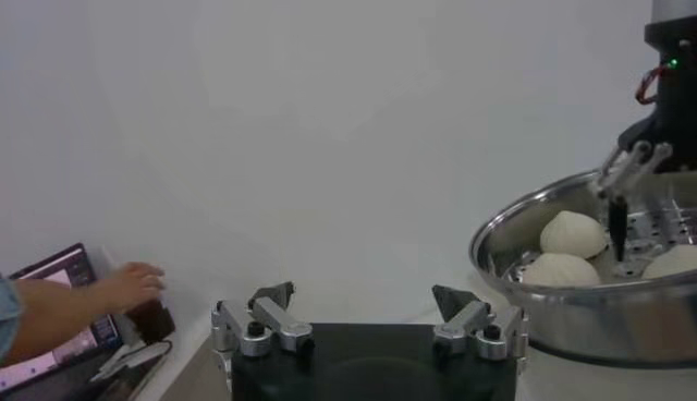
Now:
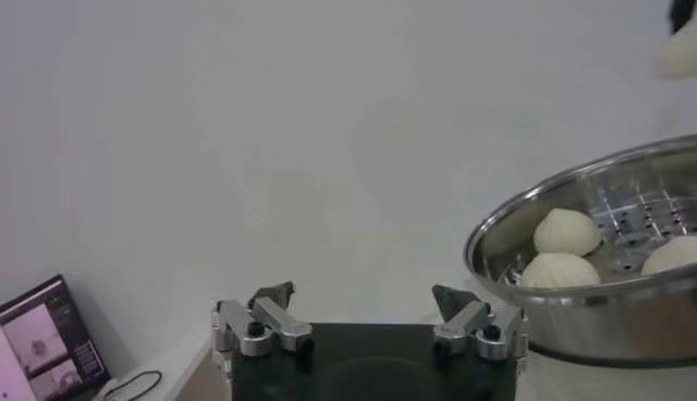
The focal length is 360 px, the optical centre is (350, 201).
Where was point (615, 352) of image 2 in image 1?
[609, 350]
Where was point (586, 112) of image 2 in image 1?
[603, 117]
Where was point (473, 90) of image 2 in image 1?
[491, 89]
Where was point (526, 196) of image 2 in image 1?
[535, 197]
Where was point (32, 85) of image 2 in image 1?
[61, 58]
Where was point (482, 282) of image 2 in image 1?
[486, 278]
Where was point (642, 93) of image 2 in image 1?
hidden
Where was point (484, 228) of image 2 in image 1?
[491, 225]
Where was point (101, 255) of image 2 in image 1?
[119, 227]
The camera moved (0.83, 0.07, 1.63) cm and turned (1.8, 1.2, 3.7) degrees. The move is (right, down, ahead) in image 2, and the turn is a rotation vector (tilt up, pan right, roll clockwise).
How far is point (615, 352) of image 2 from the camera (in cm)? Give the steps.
Same point in image 1: (609, 350)
Lens distortion: small
Corrected for the turn = (609, 350) rotated by (-1.8, -1.2, -3.7) degrees = (610, 344)
Disparity in y = 344 − 352 = -8 px, too small to triangulate
Depth ≈ 27.8 cm
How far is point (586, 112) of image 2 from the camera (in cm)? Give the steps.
Same point in image 1: (603, 117)
Lens distortion: small
Corrected for the turn = (603, 117) rotated by (-1.8, -1.2, -3.7) degrees = (585, 114)
Disparity in y = 114 − 112 = 2 px, too small to triangulate
Depth ≈ 65.9 cm
